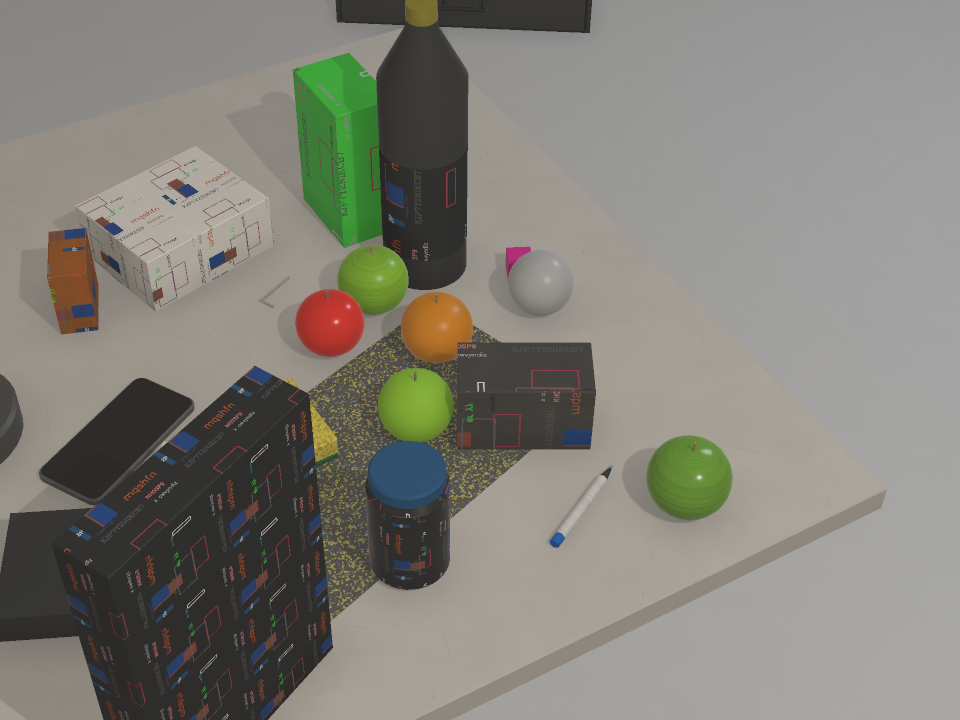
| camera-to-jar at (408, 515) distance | 3.9 feet |
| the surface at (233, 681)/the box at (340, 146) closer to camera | The surface at (233, 681) |
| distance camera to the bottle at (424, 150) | 4.6 feet |
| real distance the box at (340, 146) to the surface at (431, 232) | 0.4 feet |
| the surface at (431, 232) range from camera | 4.9 feet |
